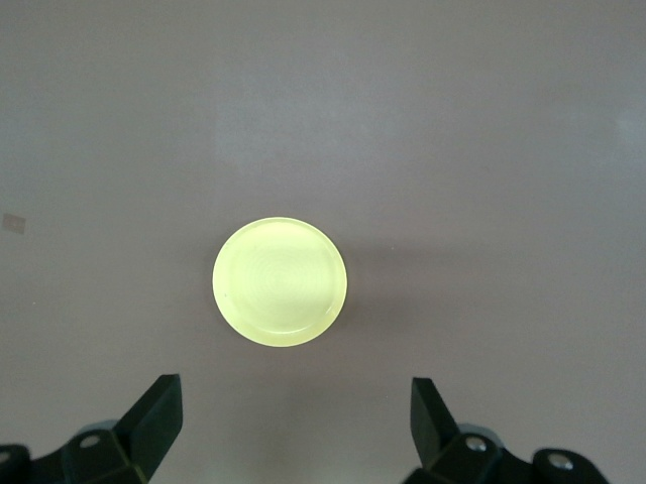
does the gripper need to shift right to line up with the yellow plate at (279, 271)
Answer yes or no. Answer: No
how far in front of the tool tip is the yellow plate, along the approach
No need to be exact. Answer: 39 centimeters
